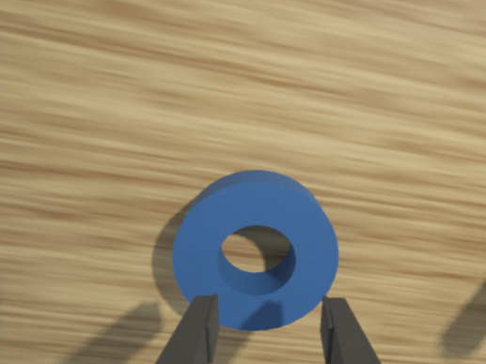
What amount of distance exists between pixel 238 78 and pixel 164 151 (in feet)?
0.141

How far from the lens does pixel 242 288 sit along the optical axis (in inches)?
5.94

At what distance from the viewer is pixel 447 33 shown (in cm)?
13.5

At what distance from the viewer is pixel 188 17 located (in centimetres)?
13.7

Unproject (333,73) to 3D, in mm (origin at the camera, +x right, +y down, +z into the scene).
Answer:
(36, -44, 141)

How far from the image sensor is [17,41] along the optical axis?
0.460ft

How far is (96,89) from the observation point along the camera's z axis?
0.145 m

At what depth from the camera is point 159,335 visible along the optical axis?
17.6 cm

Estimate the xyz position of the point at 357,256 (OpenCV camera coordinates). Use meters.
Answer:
(0.054, 0.035, 0.163)

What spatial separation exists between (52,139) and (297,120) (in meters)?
0.100

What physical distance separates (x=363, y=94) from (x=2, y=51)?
140 mm

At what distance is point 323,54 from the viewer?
0.456 ft

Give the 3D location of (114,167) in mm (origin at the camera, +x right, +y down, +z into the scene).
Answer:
(-53, -6, 153)

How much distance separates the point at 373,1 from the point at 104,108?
0.369 ft

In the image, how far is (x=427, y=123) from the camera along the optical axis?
0.476ft

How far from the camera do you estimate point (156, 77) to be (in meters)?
0.143
